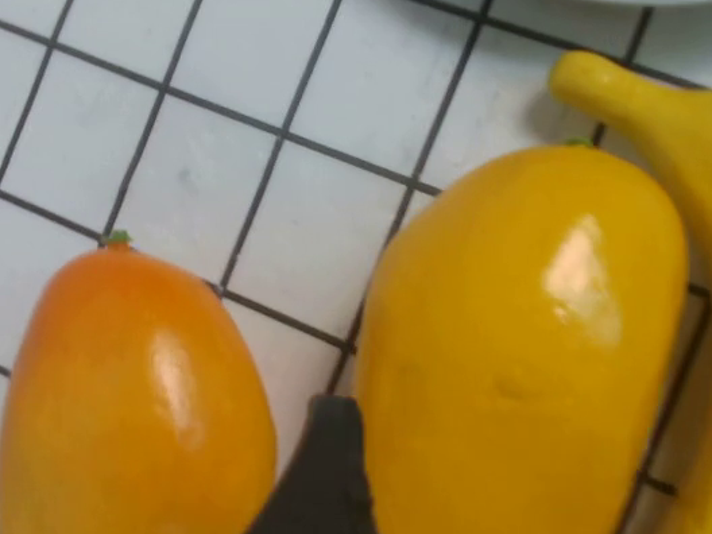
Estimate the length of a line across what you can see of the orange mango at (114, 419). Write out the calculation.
Real size ≈ 6.4 cm
Edges: (3, 419), (271, 419)
Size in the image = 271 - 3 = 268 px
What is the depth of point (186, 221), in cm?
24.0
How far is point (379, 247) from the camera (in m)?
0.225
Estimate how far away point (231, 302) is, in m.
0.235
